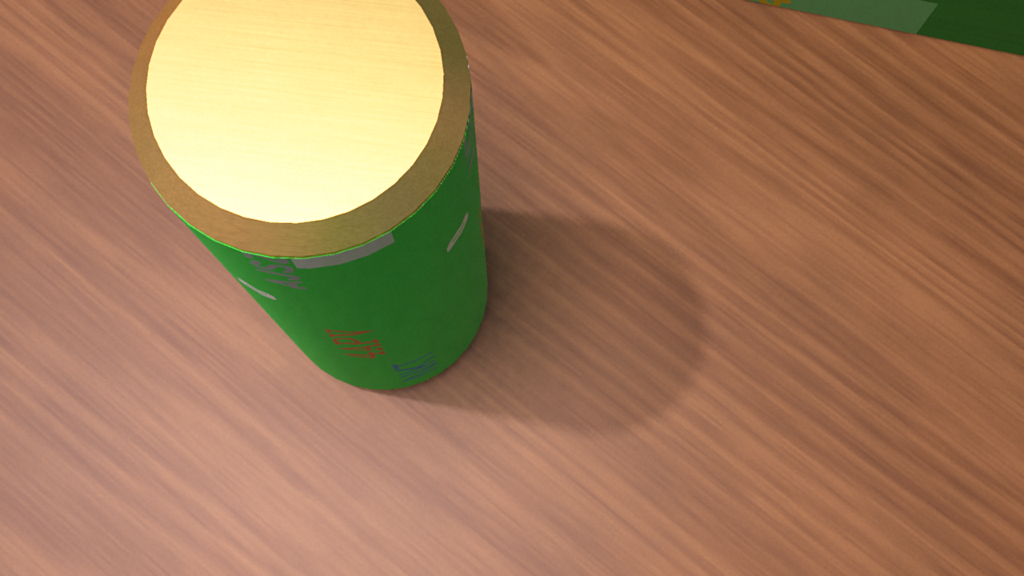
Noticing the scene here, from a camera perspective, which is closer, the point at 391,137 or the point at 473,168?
the point at 391,137

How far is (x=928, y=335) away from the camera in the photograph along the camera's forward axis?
11.86 inches

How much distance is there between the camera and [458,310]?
0.827 ft

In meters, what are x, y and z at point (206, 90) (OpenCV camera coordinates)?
(-0.046, -0.030, 0.174)

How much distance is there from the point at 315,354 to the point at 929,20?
18.9 centimetres

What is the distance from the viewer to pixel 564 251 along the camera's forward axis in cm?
30.7

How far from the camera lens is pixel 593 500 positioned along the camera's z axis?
0.954 ft

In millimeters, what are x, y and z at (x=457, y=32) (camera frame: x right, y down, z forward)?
(-9, -40, 180)

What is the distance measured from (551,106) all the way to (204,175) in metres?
0.161

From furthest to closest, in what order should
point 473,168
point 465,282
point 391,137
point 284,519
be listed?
point 284,519 → point 465,282 → point 473,168 → point 391,137

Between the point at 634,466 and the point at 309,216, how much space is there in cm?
14.9

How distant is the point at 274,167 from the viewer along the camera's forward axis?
171 millimetres

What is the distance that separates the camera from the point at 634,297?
304mm

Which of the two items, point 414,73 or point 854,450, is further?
point 854,450

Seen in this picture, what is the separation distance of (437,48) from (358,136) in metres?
0.018

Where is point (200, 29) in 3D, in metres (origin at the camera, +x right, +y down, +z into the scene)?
(-0.048, -0.040, 0.176)

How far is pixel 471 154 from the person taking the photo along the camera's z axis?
0.628 feet

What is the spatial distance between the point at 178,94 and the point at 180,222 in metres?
0.141

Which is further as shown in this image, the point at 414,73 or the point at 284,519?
the point at 284,519

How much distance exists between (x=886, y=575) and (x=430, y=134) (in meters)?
0.182

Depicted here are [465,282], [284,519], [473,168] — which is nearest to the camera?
[473,168]

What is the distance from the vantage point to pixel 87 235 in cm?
30.8

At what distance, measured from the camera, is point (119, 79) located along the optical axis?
319 mm
